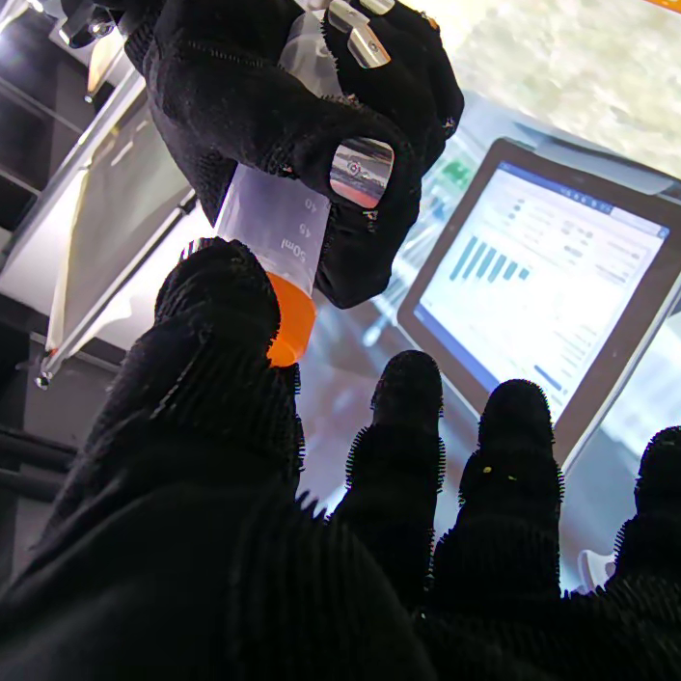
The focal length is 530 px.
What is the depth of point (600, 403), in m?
0.620
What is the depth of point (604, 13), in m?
0.406
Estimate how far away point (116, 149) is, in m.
2.179
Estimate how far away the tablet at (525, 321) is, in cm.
75.8
